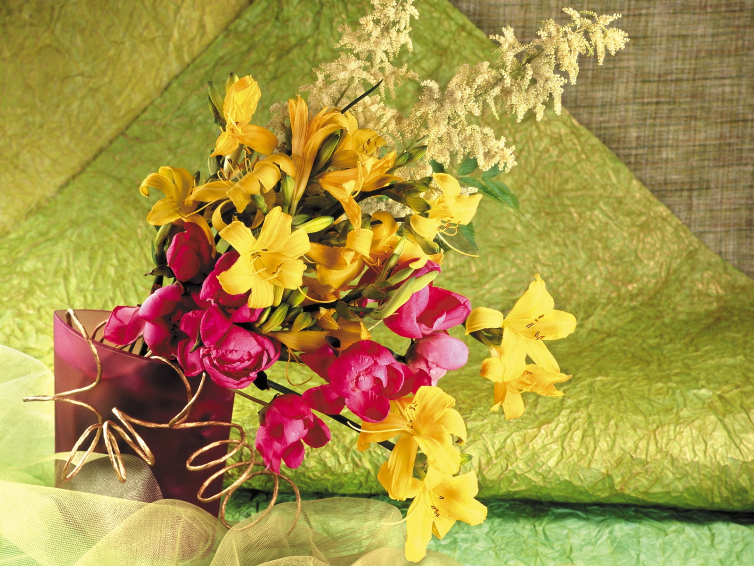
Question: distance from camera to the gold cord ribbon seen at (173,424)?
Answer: Roughly 115.2 cm.

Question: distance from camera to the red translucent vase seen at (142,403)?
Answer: Roughly 117.3 cm.

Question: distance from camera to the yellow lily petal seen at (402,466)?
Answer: Roughly 106.3 cm.

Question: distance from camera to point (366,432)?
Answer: Roughly 107.1 cm.

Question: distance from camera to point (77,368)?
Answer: Roughly 118.6 cm.

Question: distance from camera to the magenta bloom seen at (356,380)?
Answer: Roughly 101.8 cm.

